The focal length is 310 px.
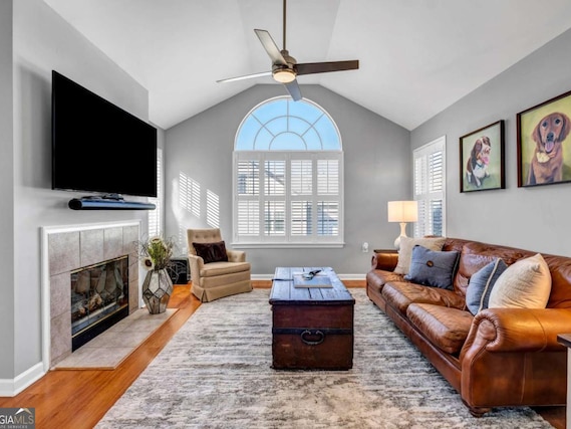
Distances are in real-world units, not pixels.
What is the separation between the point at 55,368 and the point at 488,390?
10.1ft

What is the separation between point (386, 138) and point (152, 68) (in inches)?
152

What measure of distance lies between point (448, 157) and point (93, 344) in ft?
15.3

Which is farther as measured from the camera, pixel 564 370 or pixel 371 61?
pixel 371 61

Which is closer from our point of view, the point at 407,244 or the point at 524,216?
the point at 524,216

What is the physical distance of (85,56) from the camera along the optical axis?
2.96 m

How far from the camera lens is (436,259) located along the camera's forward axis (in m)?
3.35

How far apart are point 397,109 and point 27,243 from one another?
4944 millimetres

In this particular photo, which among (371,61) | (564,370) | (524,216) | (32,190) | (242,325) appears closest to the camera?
(564,370)

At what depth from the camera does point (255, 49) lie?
4385mm

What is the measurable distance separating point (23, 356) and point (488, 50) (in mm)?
4641

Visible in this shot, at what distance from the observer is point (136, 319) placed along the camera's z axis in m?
3.57

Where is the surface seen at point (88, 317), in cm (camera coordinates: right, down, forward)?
(-187, 98, 303)

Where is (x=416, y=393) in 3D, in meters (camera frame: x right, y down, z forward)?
(0.90, 1.22, 2.12)

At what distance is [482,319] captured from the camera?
1.86m

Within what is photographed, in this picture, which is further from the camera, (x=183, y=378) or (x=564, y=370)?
(x=183, y=378)

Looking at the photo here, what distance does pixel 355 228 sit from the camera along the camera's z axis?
556 centimetres

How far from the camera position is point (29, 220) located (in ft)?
7.59

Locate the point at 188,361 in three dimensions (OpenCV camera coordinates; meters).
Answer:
(-0.81, 1.22, 2.63)

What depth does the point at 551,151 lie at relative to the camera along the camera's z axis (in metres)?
2.49

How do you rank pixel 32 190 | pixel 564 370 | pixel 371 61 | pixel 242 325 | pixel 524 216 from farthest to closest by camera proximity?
pixel 371 61, pixel 242 325, pixel 524 216, pixel 32 190, pixel 564 370

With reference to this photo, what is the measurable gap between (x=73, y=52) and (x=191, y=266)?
2.81m

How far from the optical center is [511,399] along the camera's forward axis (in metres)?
1.81
